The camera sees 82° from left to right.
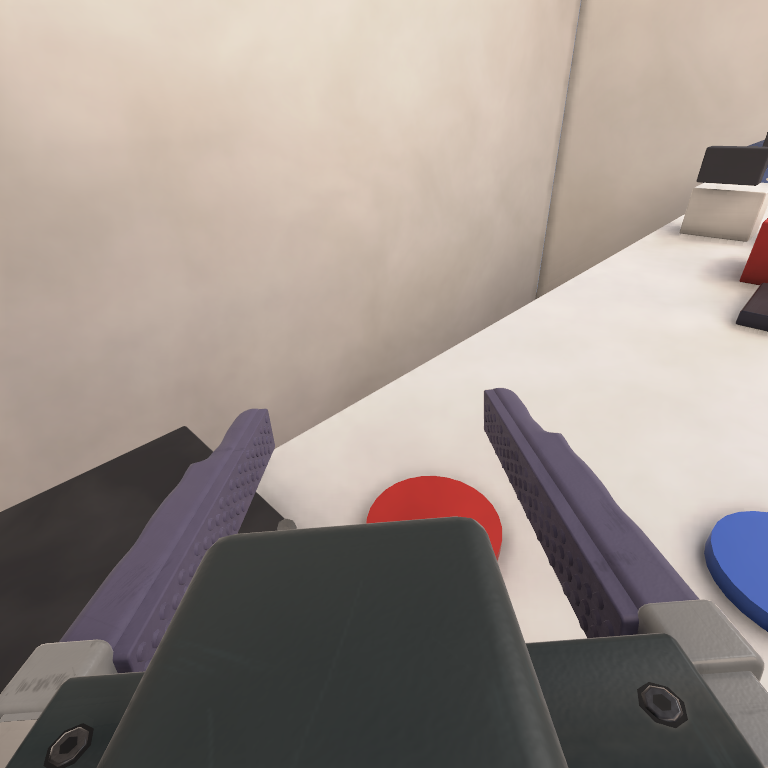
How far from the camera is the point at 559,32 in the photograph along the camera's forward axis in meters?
1.464

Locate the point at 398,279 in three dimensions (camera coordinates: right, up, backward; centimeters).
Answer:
(4.4, 31.5, -132.7)

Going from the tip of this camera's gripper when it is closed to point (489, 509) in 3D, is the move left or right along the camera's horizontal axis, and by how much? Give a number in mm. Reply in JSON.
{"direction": "right", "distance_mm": 51}

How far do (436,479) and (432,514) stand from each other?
2.2 cm

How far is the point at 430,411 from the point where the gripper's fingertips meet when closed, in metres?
0.118

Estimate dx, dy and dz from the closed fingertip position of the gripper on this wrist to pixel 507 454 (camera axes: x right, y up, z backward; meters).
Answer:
(0.040, -0.008, 0.034)

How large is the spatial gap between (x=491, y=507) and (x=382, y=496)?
51 millimetres

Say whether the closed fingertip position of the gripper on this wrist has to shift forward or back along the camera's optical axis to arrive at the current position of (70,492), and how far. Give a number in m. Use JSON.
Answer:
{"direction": "forward", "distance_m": 0.043}

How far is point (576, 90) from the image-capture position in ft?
5.252

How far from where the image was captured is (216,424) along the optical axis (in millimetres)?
1049

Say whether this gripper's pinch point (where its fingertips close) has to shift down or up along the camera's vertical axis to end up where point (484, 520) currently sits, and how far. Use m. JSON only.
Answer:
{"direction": "down", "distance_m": 0.048}

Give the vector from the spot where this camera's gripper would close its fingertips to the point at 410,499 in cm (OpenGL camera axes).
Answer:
(1.5, -4.1, -4.0)

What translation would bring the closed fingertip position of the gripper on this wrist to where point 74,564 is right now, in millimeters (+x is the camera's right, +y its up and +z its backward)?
(-122, -59, -9)

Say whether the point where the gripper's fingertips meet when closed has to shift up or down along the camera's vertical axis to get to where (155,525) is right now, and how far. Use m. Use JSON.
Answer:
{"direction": "down", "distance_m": 0.020}

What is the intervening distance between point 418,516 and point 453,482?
2.8 centimetres

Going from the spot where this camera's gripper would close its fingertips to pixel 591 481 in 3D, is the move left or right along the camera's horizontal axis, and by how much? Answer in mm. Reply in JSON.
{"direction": "right", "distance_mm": 52}

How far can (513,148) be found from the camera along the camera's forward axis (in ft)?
4.953

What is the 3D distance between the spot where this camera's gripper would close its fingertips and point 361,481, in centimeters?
7.4

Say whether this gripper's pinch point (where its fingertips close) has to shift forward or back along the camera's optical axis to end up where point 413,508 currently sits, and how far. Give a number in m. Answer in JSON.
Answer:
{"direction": "forward", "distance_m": 0.036}

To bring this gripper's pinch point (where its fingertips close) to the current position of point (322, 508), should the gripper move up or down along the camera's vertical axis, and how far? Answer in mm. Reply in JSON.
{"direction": "down", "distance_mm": 48}
